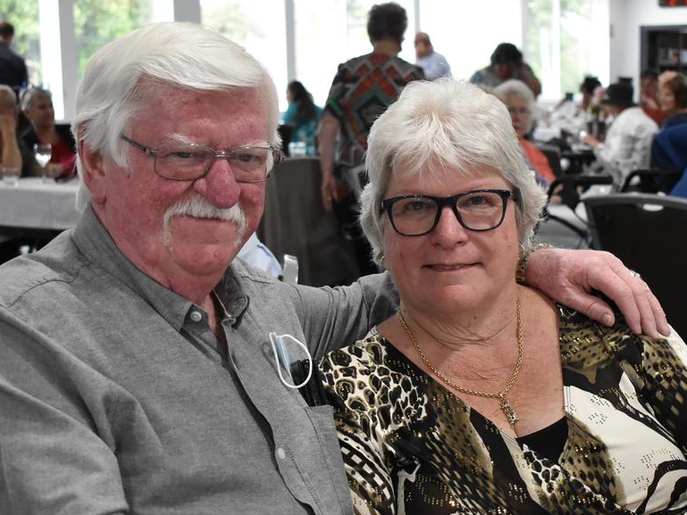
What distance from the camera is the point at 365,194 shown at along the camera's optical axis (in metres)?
1.68

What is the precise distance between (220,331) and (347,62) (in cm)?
409

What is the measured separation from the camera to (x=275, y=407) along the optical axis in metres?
1.32

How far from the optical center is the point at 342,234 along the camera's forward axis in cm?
537

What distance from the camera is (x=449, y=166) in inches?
61.4

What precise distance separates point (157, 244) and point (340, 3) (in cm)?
1581

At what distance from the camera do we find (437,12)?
1820cm

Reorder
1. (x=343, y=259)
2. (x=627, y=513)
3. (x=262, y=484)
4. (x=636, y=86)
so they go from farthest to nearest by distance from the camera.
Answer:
1. (x=636, y=86)
2. (x=343, y=259)
3. (x=627, y=513)
4. (x=262, y=484)

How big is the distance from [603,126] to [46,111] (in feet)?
20.4

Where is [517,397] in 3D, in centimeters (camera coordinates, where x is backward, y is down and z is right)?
(-156, 21, 26)

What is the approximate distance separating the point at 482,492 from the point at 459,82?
627 mm

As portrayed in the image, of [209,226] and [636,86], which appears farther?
[636,86]

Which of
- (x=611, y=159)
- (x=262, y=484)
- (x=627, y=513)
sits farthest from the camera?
(x=611, y=159)

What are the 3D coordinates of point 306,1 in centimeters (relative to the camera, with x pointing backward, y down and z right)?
(-1610, -391, -56)

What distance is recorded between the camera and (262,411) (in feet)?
4.20

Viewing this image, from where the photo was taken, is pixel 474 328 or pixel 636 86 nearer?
pixel 474 328

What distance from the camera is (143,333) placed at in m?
1.23

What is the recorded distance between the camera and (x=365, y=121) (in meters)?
5.23

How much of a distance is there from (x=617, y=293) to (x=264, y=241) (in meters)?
3.48

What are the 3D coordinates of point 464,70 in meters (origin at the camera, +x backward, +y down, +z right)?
(-18.72, -3.32, 2.14)

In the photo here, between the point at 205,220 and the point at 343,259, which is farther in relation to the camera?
the point at 343,259

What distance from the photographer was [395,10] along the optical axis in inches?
212
